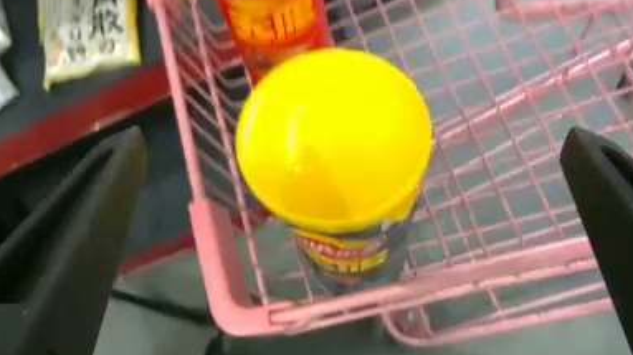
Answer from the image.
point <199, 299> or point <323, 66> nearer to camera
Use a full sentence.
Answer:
Comparing point <199, 299> with point <323, 66>, the nearer to the camera is point <323, 66>.
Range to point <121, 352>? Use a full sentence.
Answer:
From the viewpoint of this photo, point <121, 352> is 43.9 inches away.
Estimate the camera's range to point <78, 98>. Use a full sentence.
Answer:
Point <78, 98> has a depth from the camera of 25.6 inches.
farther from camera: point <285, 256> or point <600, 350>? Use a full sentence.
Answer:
Measured from the camera, the farther of point <285, 256> and point <600, 350> is point <285, 256>.
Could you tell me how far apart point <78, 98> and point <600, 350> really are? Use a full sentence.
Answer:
Taking depth into account, point <78, 98> and point <600, 350> are 34.2 inches apart.
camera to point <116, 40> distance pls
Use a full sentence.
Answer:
The range from the camera to point <116, 40> is 25.0 inches.
